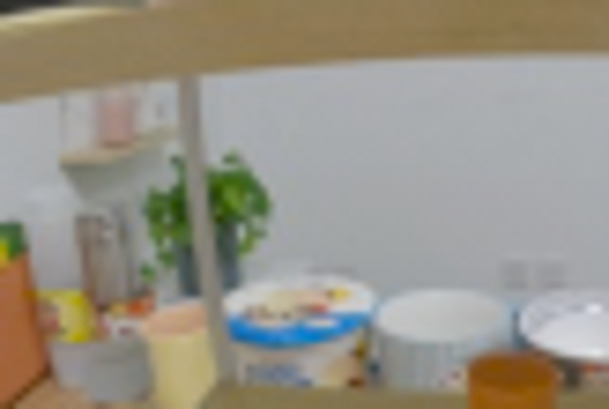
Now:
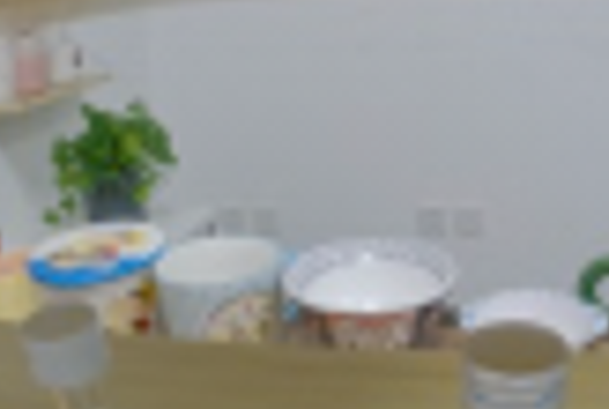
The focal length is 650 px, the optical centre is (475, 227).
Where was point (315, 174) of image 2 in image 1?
[397, 229]
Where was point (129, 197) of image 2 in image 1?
[228, 251]
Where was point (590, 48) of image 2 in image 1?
out of view
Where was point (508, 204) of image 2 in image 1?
[590, 256]
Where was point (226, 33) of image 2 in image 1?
[304, 87]
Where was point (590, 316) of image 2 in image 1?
out of view
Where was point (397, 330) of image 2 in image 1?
out of view
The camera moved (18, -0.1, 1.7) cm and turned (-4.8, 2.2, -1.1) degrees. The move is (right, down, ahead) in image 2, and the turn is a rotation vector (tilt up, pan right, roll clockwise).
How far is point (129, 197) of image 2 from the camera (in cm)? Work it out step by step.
In image 1: (228, 251)
Lens distortion: too large to triangulate
Depth ≈ 129.2 cm
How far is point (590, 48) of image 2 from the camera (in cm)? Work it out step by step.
In image 1: out of view, so can't triangulate
Depth ≈ 184.1 cm
